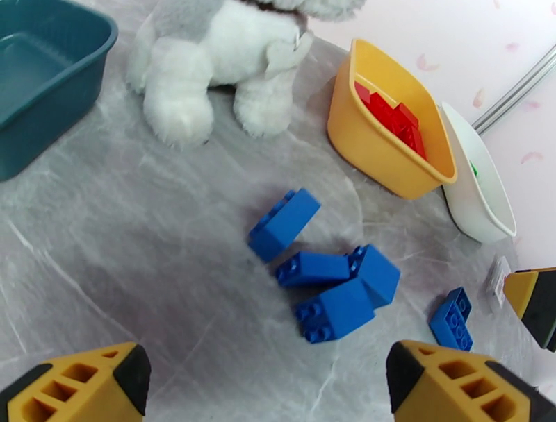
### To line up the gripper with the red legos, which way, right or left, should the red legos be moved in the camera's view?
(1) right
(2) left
(2) left

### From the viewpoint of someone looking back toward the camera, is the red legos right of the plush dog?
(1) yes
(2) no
(2) no

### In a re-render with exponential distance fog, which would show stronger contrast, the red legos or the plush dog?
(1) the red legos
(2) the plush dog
(2) the plush dog

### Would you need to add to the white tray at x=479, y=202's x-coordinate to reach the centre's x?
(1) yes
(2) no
(2) no

